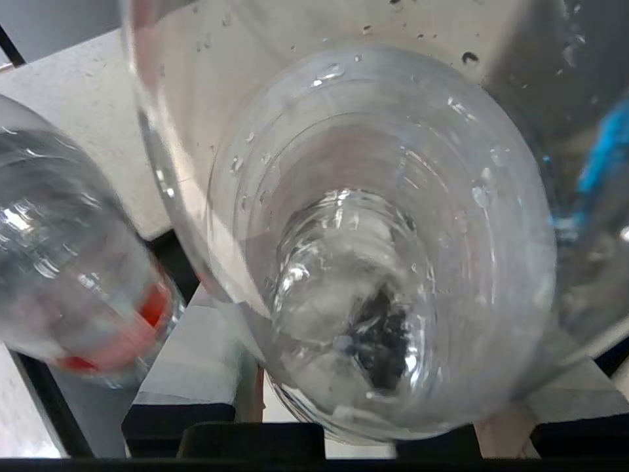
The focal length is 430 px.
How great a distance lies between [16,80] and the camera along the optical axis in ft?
1.221

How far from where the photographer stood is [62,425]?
0.240 metres

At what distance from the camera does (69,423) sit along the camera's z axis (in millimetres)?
239

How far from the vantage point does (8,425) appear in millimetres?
242

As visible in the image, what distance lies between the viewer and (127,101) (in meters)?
0.367

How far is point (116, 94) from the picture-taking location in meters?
0.371

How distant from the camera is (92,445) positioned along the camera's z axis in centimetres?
23.4

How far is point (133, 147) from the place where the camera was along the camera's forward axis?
343 millimetres

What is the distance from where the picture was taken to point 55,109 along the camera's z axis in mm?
357

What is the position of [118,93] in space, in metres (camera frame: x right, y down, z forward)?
(-0.171, -0.124, 0.372)
